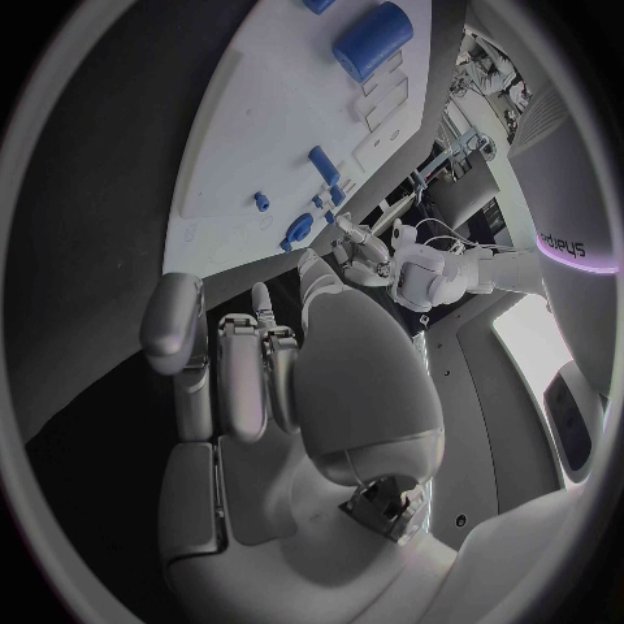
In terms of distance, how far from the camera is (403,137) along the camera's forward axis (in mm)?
244

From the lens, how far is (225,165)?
0.342 feet

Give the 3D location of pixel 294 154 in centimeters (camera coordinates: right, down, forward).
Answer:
(-1.2, -12.1, 14.3)

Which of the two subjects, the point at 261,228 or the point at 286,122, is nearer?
the point at 286,122

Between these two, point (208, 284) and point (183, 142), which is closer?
point (183, 142)

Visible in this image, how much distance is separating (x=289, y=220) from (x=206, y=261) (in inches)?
5.84

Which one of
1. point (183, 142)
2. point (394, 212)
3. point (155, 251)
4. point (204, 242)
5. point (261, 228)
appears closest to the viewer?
point (183, 142)

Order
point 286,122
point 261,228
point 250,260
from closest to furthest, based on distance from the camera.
point 286,122
point 261,228
point 250,260

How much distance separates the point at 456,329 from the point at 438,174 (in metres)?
2.108

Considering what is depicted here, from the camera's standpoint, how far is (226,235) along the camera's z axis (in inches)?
7.69

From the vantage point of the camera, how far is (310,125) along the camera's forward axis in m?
0.123

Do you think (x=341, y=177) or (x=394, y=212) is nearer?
(x=341, y=177)

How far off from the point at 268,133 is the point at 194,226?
0.324 feet

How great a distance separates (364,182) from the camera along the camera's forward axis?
371 millimetres

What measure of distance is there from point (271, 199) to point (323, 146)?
0.247 ft

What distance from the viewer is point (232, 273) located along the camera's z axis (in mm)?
305

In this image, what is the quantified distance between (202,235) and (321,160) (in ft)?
0.459

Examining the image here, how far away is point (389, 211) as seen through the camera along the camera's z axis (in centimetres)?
151.8

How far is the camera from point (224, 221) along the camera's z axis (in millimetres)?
170

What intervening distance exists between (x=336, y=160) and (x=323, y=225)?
0.678 feet

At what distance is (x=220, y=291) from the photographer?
1.059 feet

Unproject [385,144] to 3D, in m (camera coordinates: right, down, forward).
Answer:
(0.138, -0.235, 0.237)

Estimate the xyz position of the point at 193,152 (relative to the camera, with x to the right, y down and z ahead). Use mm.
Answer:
(-75, -84, 83)
